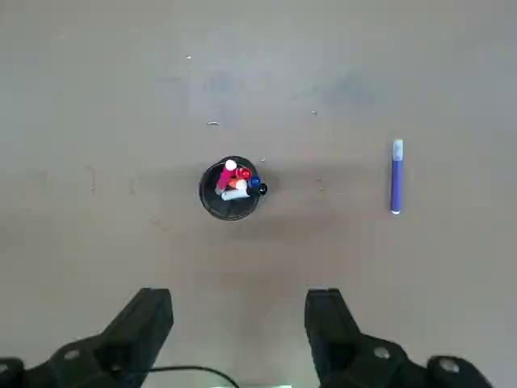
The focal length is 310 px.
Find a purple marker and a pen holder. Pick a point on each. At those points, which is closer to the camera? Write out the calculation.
Purple marker: pixel (397, 163), depth: about 54.4 cm
Pen holder: pixel (229, 210), depth: about 47.4 cm
Compare the depths: 47.4 < 54.4
Closer: pen holder
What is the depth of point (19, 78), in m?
0.515
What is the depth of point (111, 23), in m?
0.495
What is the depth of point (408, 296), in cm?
61.4
